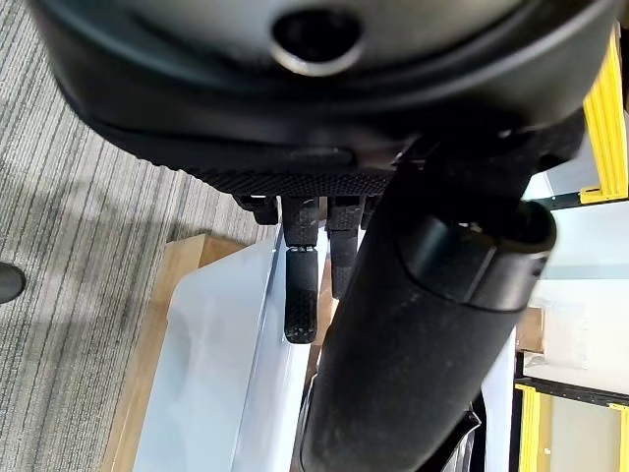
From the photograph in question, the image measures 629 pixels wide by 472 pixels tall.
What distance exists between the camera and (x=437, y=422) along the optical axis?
76mm

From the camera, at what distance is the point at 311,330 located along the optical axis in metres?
0.165

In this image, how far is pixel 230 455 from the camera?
0.181 meters

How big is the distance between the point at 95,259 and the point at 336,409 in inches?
20.92

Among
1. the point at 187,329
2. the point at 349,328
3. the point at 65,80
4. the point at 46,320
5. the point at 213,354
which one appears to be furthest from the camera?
the point at 46,320

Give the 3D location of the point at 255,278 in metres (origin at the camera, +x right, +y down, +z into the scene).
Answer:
(-0.055, 0.023, 0.224)

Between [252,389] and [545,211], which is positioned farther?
[252,389]

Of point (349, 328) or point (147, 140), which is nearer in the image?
point (147, 140)

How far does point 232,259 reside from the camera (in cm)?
27.4

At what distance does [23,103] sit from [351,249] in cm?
56.5

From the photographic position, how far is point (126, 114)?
2.12 inches

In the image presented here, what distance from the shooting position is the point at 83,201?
462mm

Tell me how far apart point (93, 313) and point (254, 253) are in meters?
0.388

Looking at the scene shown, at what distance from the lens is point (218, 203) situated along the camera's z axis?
1.945 feet

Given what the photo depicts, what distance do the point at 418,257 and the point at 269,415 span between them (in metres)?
0.158

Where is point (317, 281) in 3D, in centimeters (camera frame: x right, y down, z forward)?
(-0.6, 2.0, 17.6)

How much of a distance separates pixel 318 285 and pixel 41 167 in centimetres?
50.9

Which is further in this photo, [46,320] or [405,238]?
[46,320]

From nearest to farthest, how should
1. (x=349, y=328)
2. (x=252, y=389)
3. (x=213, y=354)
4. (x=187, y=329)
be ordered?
1. (x=349, y=328)
2. (x=252, y=389)
3. (x=213, y=354)
4. (x=187, y=329)

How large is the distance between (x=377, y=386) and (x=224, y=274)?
22.6cm

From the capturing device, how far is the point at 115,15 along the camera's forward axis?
1.65 inches

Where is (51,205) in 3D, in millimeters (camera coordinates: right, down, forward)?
(-410, -64, 440)

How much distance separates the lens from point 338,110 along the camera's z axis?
0.052 meters
